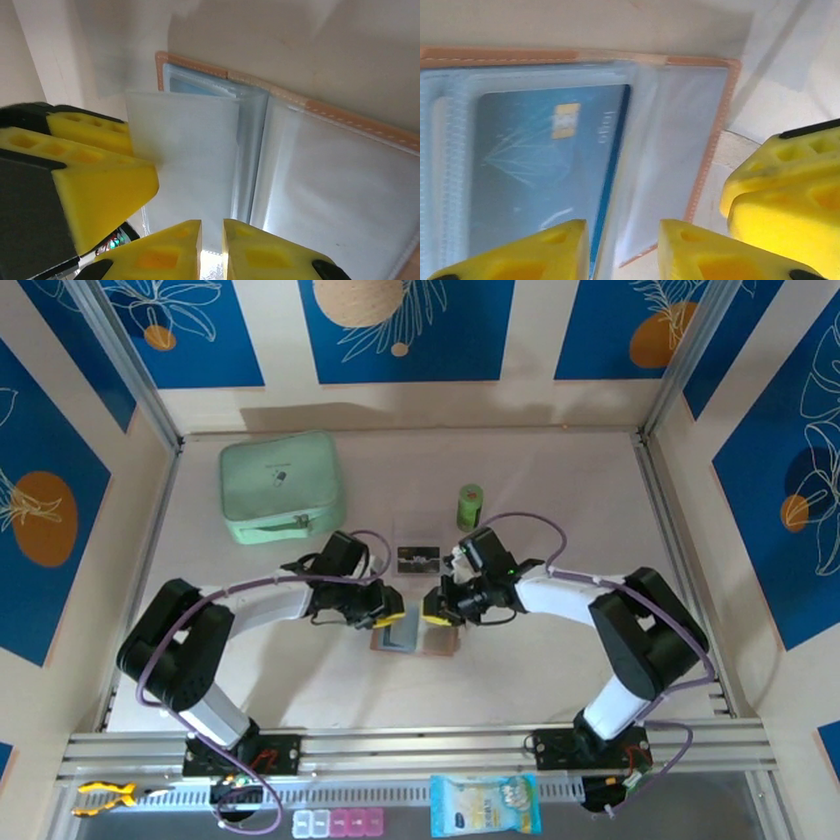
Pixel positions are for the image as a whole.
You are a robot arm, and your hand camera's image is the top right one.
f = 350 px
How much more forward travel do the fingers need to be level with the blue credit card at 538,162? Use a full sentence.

Looking down the gripper's axis, the fingertips are behind the blue credit card at 538,162 by 24 mm.

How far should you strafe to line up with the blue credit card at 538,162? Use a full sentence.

Seen from the wrist camera, the blue credit card at 538,162 is offset from the fingertips by 27 mm left.

